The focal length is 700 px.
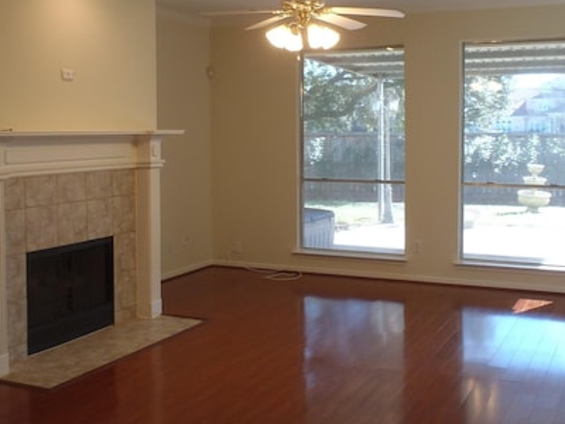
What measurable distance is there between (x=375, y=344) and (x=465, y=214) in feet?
7.28

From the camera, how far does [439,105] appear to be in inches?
251

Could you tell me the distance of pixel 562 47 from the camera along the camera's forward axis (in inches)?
234

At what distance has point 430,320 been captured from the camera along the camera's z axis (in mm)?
5319

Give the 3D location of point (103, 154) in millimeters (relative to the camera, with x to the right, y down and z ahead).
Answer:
(-1266, -409, 5000)

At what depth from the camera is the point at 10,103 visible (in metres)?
4.39

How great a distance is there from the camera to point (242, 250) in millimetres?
7434

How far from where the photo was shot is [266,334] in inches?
199

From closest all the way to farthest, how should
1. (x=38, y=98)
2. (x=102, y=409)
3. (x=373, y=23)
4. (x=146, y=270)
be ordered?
(x=102, y=409), (x=38, y=98), (x=146, y=270), (x=373, y=23)

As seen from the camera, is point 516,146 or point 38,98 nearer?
point 38,98

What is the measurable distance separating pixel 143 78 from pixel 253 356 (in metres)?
2.32

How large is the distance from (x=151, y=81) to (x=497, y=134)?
3.11 m

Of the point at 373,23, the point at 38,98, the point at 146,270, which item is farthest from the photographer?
the point at 373,23

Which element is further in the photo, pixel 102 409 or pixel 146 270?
pixel 146 270

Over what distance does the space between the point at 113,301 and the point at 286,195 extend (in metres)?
2.45

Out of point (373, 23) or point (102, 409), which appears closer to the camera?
point (102, 409)

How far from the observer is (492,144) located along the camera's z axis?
631 cm

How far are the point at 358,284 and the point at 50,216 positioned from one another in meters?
3.04

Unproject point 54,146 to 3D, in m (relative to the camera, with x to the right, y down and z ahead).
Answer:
(-1.48, -0.43, 4.58)

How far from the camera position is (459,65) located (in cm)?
625

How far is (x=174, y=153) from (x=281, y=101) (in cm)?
121

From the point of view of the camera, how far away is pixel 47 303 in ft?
15.7

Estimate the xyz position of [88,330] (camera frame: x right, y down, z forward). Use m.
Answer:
(-1.36, 0.82, 5.02)
